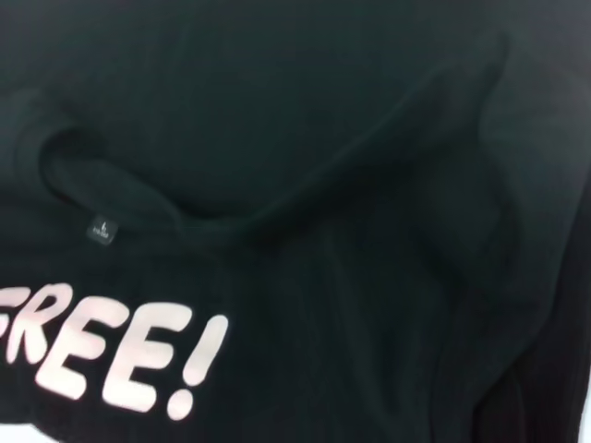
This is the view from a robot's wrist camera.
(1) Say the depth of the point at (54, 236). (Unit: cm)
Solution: 35.4cm or so.
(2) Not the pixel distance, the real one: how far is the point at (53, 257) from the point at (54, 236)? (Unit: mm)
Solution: Looks like 13mm.
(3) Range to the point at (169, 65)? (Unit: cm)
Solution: It's 38.9cm away.
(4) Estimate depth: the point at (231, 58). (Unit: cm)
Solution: Estimated at 37.1cm.
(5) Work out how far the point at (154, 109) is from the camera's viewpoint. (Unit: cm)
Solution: Close to 37.8cm.
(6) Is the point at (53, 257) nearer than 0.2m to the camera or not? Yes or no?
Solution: no
